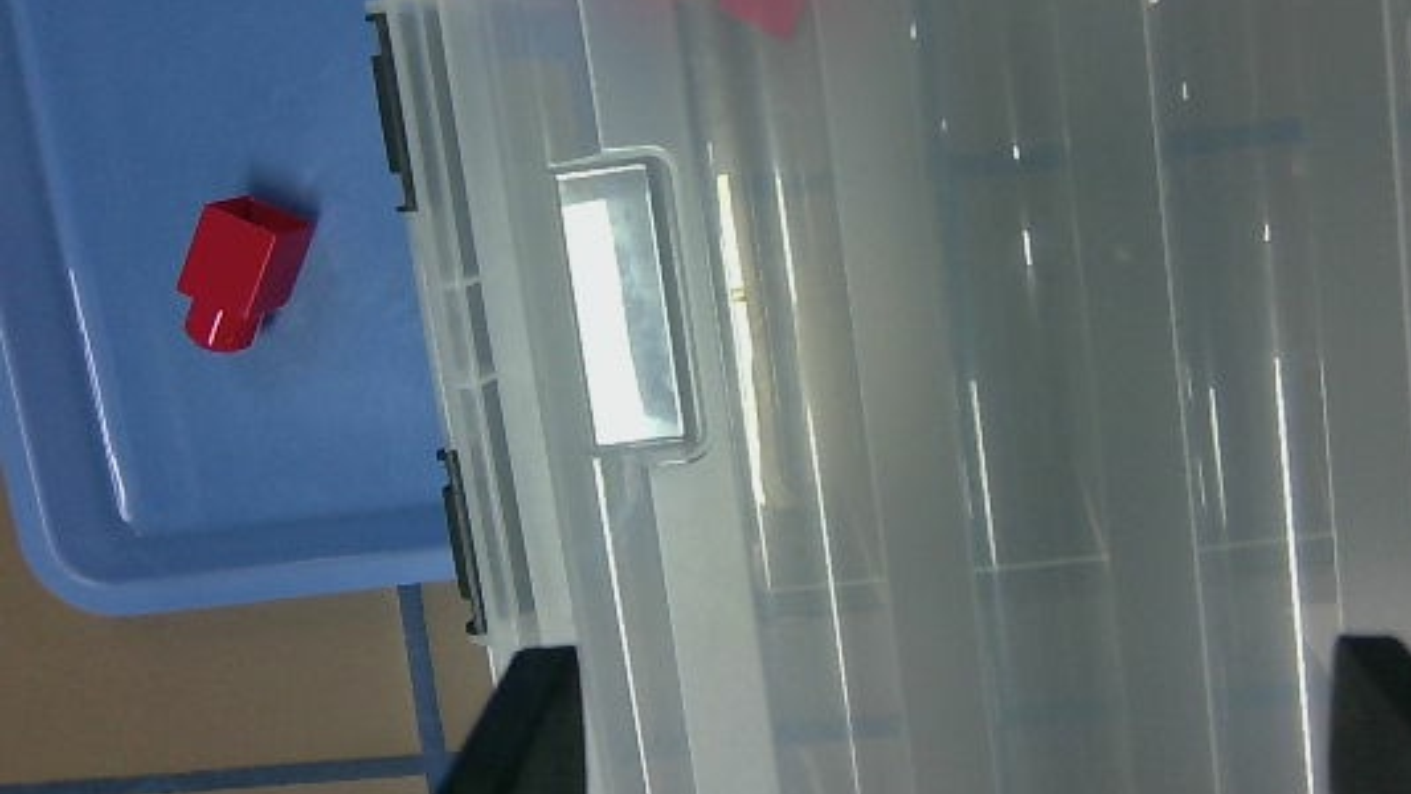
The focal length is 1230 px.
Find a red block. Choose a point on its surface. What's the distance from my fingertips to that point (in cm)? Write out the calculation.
Where the fingertips would meet: pixel (949, 667), depth ~ 16.0 cm
Red block: pixel (244, 260), depth ~ 46.9 cm
Ahead = object depth - fingertip depth = 46.9 - 16.0 = 30.9 cm
Right of the fingertips ~ -24.5 cm
Down from the fingertips ~ -4.5 cm
Distance = sqrt(ahead**2 + right**2 + down**2) = sqrt(30.9**2 + (-24.5)**2 + (-4.5)**2) = 39.7 cm
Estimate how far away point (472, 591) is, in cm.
30.2
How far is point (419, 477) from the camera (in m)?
0.504
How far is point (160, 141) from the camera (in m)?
0.490
